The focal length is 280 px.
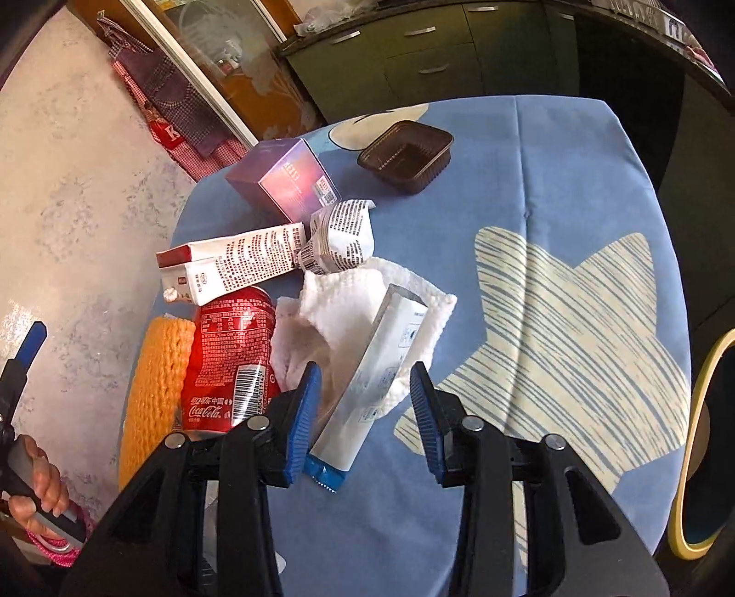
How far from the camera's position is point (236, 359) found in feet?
0.495

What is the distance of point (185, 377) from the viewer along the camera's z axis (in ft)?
0.448

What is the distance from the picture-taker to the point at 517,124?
0.197 meters

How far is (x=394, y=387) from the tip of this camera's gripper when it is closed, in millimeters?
21

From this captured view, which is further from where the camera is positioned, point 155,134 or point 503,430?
point 155,134

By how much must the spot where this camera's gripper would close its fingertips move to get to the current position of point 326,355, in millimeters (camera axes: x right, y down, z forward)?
(-21, -7, 24)

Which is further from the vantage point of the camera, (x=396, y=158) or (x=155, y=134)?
(x=155, y=134)

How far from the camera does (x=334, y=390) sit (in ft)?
0.468

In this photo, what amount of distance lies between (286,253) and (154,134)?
107.1cm

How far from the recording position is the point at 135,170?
668 mm

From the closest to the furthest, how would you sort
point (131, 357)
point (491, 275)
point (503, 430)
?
point (503, 430)
point (491, 275)
point (131, 357)

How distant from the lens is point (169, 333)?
134 mm

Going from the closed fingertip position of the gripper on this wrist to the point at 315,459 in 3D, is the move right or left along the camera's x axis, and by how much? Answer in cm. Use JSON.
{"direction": "left", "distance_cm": 2.6}

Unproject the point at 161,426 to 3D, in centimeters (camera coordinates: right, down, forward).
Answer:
(-11.0, 6.8, 11.4)

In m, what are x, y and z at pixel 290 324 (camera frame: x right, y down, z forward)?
(-0.043, 0.014, 0.167)

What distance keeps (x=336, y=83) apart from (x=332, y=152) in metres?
1.226

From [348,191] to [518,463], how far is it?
0.245 metres

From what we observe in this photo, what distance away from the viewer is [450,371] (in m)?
0.148

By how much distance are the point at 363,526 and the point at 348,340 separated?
11.0cm

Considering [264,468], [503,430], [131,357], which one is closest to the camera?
[264,468]

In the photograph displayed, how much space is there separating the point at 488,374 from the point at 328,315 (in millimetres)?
93

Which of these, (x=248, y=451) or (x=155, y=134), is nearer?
(x=248, y=451)

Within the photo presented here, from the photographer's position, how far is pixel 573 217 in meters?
0.151

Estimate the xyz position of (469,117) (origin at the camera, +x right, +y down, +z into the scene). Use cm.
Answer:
(10.4, -17.8, 21.7)

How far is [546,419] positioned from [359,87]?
150.0 centimetres

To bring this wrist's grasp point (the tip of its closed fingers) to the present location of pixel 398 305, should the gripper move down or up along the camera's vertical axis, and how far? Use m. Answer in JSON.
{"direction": "up", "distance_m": 0.035}

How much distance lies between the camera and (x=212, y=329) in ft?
0.510
